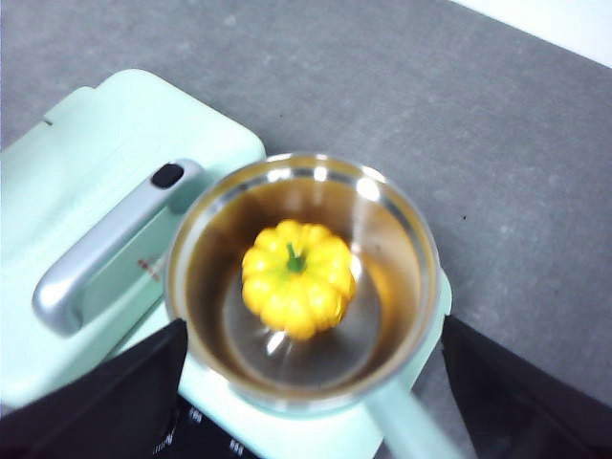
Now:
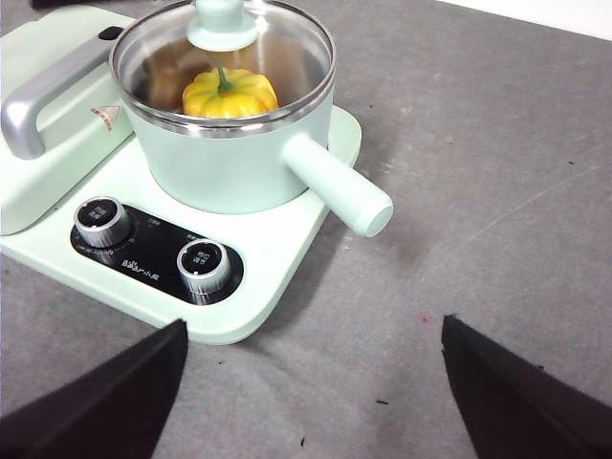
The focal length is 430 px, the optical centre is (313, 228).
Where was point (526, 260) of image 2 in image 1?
out of view
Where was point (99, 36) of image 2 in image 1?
[152, 180]
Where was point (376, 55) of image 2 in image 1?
[481, 137]
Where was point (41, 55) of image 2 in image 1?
[91, 157]
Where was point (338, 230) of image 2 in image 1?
hidden
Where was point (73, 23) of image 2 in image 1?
[130, 104]
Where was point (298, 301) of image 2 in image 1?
out of view
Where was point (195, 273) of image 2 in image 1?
out of view
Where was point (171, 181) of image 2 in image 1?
hidden
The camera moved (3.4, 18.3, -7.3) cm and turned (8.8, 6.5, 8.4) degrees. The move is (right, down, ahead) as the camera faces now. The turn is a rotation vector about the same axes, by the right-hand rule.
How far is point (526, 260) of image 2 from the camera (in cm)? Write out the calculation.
Match in image 1: out of view, so can't triangulate
Estimated depth ≈ 38.5 cm
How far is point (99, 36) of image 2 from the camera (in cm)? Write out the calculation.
Match in image 1: (152, 180)
Lens distortion: small
Corrected for the turn = (152, 180) rotated by (-8.8, -6.5, -8.4) degrees = (93, 274)
Disparity in y = 274 - 36 = 238 px
Pixels from centre = 274 - 228 = 46 px
Depth = (focal length × move down - pixels from centre × move ahead) / disparity = (430 × 18.3 - 46 × (-7.3)) / 238 = (7869 - (-335.8)) / 238 = 8204.8 / 238 = 34.5 cm
